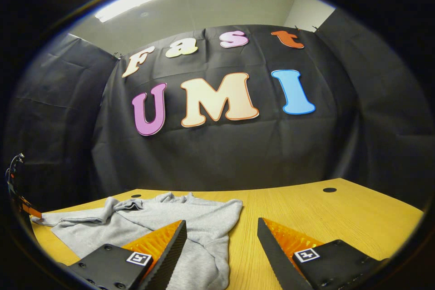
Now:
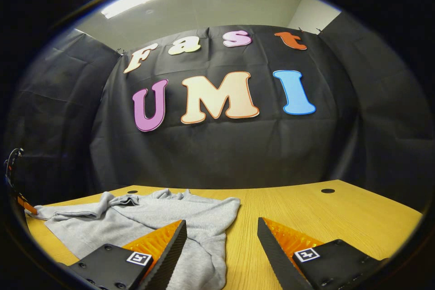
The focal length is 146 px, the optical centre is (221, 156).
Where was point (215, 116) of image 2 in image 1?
[216, 118]
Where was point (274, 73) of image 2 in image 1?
[273, 73]
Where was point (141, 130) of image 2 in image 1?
[142, 134]
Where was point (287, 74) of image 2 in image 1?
[286, 74]
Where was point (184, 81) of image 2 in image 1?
[182, 84]
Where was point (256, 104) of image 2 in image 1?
[256, 105]
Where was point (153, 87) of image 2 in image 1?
[152, 91]
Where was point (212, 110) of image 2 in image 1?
[212, 113]
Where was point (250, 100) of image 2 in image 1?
[250, 101]
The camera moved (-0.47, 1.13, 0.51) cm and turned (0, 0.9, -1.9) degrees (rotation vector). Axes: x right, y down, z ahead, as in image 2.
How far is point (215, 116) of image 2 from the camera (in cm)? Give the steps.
In image 1: (216, 118)
Lens distortion: too large to triangulate
Estimated depth ~ 67.6 cm
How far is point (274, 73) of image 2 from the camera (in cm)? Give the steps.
In image 1: (273, 73)
Lens distortion: too large to triangulate
Estimated depth ~ 61.6 cm
